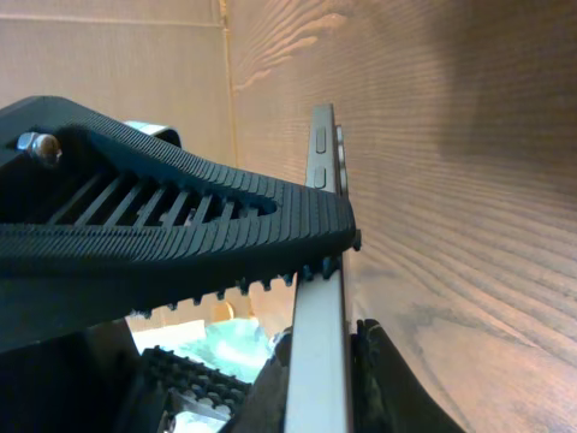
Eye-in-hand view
The distance from the camera to pixel <457, 123> comes out to 18.9 cm.
Straight-line distance, pixel <268, 120> to pixel <55, 17>: 42.4 cm.
Subtracting the depth of pixel <362, 52> from that of pixel <55, 17> gives 39.0 cm.
Pixel <166, 51> appears at a camera distance of 71.2 cm.
The camera is separated from pixel <355, 58> by 28.1 cm.
Looking at pixel <268, 120> and pixel <398, 334>, the one further back is pixel <268, 120>.
In the real scene, pixel <457, 123> and pixel <362, 52> are separated by 11.1 cm, point to point.
The estimated distance from pixel <355, 58> to pixel <398, 334> is 20.1 cm.
